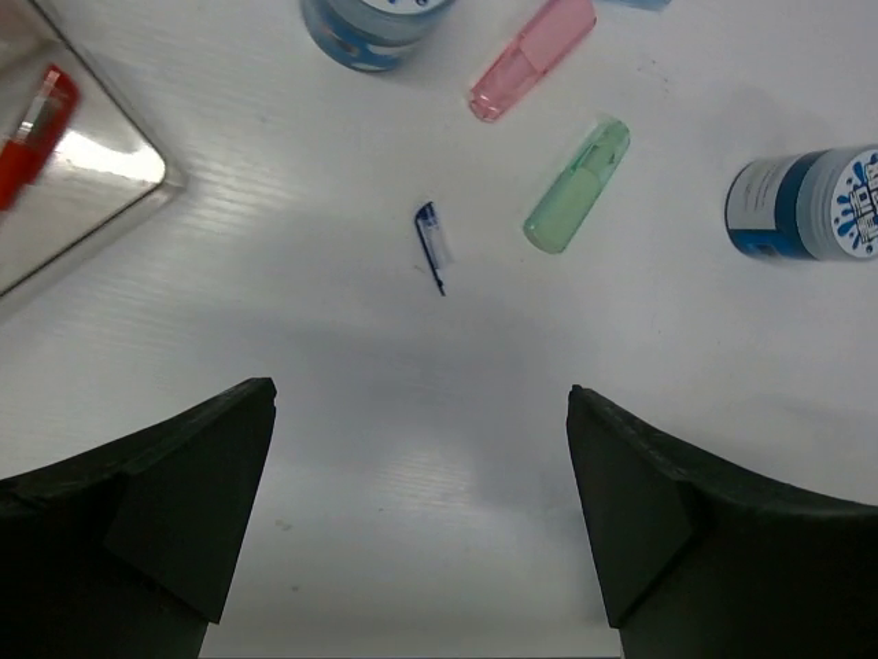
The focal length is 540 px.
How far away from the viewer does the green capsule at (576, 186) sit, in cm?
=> Close to 30.1 cm.
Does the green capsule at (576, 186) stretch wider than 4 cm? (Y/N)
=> N
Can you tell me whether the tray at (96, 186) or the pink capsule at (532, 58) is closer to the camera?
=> The tray sits closer.
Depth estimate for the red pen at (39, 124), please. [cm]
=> About 22.8 cm from the camera.
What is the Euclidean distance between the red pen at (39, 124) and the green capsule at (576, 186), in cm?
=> Somewhere around 25.9 cm.
